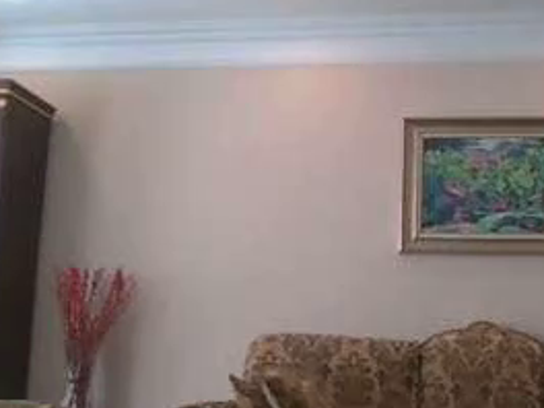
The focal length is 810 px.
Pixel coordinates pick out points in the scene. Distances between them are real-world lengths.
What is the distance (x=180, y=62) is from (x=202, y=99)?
9.43 inches

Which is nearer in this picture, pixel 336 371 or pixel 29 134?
pixel 336 371

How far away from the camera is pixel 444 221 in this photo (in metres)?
3.676

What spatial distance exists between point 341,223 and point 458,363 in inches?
35.50

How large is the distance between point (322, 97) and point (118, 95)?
104.6cm

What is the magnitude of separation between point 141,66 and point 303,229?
1.211 meters

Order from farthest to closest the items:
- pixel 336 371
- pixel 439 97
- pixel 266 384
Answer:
pixel 439 97, pixel 336 371, pixel 266 384

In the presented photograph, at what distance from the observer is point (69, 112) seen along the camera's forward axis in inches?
167.62

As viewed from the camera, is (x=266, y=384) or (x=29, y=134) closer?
(x=266, y=384)

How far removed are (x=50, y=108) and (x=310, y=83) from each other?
4.281 ft

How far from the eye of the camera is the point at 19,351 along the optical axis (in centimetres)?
393.5

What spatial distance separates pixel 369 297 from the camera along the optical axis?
145.32 inches

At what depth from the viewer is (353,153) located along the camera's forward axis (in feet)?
12.671

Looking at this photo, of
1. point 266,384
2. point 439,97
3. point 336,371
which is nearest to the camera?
point 266,384

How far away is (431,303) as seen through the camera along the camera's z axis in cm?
361.8

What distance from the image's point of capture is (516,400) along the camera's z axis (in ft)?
10.298

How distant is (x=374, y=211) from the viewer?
3.776 metres

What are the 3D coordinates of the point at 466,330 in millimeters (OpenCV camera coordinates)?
(840, 545, 3390)

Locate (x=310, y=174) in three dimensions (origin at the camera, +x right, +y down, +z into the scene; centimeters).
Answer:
(19.0, -14.3, 388.9)

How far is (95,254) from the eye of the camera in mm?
4053

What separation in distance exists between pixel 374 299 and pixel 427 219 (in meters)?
0.448

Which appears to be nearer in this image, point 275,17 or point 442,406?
point 442,406

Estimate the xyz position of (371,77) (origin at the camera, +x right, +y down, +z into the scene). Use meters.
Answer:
(0.492, -0.616, 3.928)
